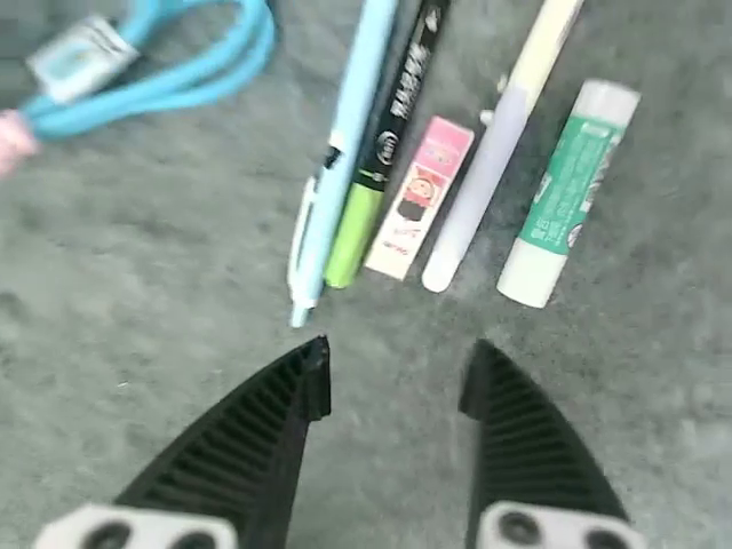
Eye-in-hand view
is there a green-and-white glue stick here
(yes/no)
Yes.
Compute the norm of the vector from the spot at pixel (653, 300) to the black-and-green marker seen at (382, 149). (Unit: cm)
12.9 centimeters.
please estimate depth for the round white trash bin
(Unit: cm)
No round white trash bin in view.
Where in the image do you see a cream pen, and how far from the camera (in cm)?
(503, 137), 19.0 centimeters
Let me know whether the light blue pen is farther from the camera than 30 centimeters. (yes/no)
No.
